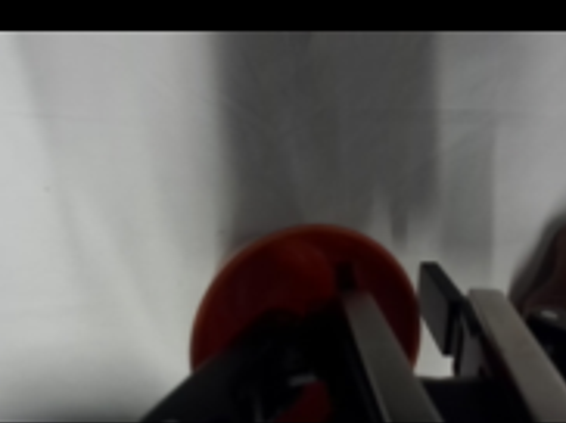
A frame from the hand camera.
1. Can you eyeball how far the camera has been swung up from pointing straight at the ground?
10°
